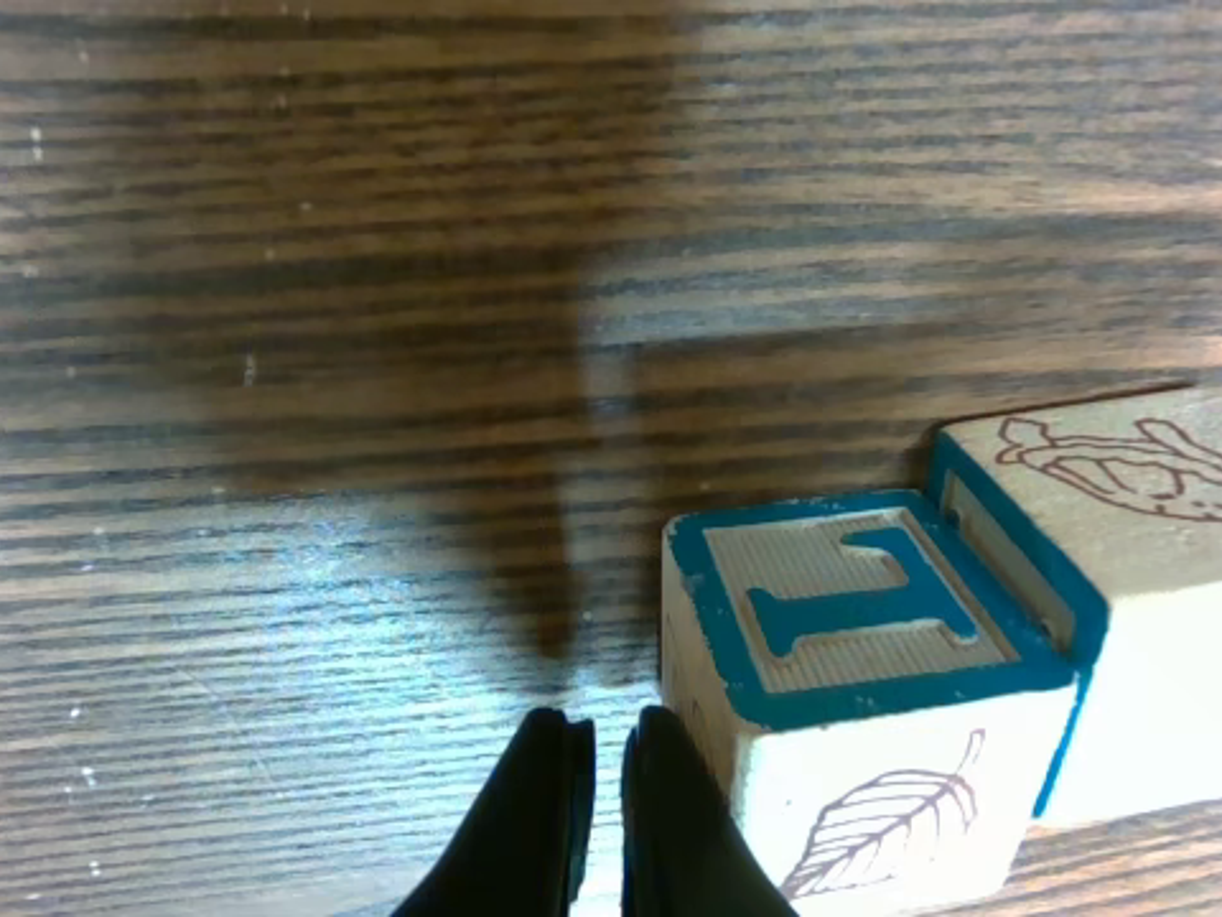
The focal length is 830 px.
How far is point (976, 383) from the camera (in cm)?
8.7
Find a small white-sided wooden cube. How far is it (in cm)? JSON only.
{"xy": [1174, 531], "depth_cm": 7.2}
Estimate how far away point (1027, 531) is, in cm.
7.6
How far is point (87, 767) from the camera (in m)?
0.10
